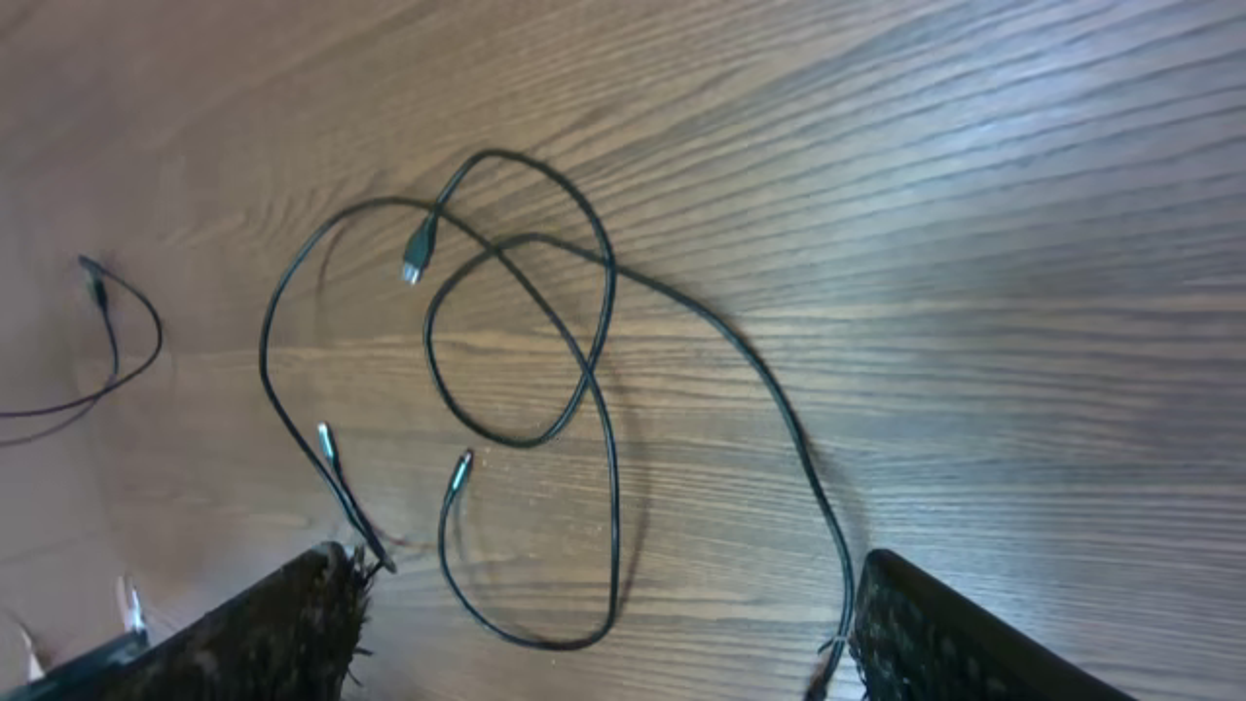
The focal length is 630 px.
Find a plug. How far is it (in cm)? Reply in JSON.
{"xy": [417, 256], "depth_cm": 43.1}
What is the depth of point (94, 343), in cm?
75.2
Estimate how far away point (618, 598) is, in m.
0.41
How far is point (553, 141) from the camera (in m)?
0.37
